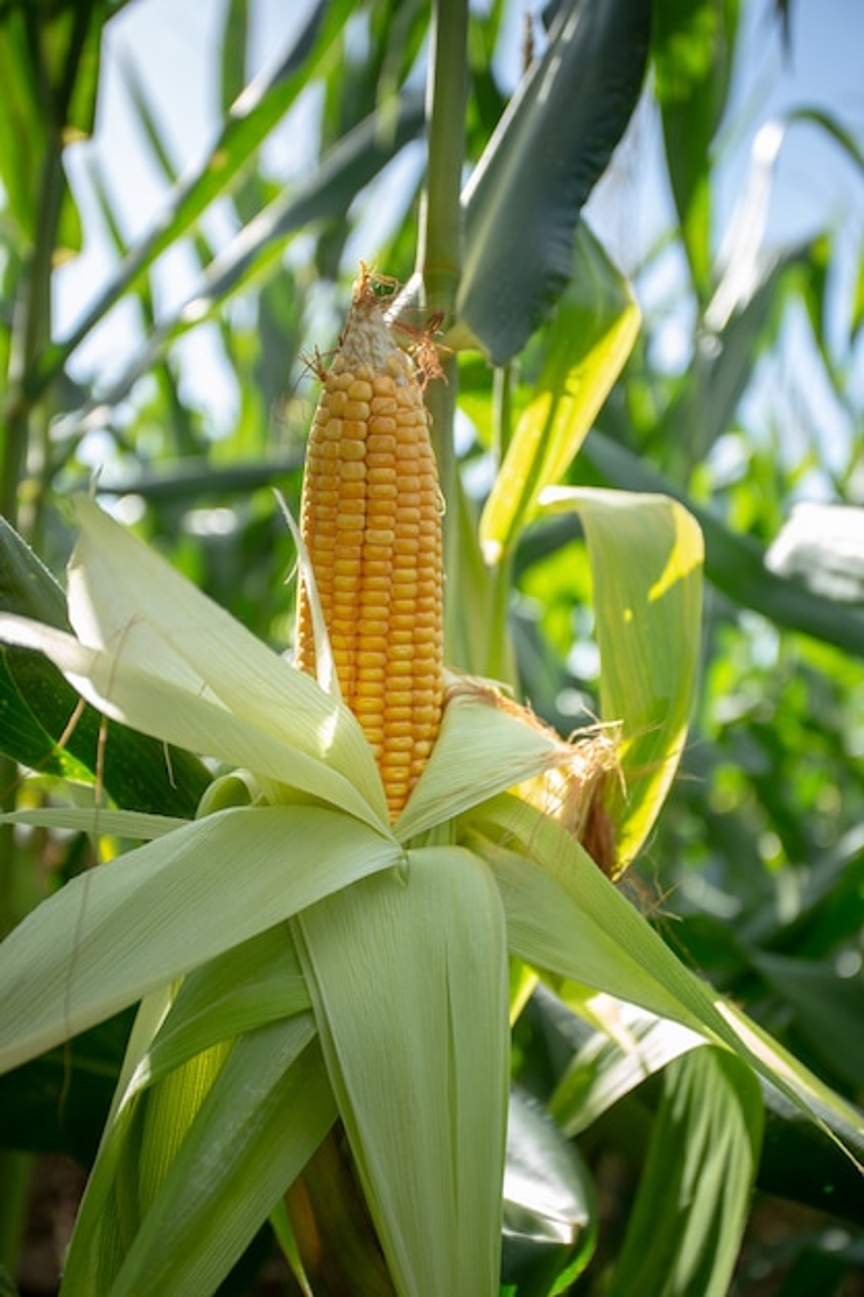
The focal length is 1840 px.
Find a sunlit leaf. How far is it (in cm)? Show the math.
Position in the image: (641, 637)
Opposite edges: (632, 856), (637, 496)
Span in pixels = √((637 - 632)² + (856 - 496)²) = 360 px
Actual span ≈ 13.9 cm
Depth = focal length · actual span / span in pixels = 1840 · 13.9 / 360 = 71.0 cm
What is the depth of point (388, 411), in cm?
61.1
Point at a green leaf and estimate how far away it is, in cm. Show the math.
Position in the image: (421, 1059)
Opposite edges: (409, 852), (446, 1295)
Span in pixels = √((446 - 409)² + (1295 - 852)²) = 445 px
Actual span ≈ 13.1 cm
Depth = focal length · actual span / span in pixels = 1840 · 13.1 / 445 = 54.2 cm
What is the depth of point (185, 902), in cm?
54.2
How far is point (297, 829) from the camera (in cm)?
56.8
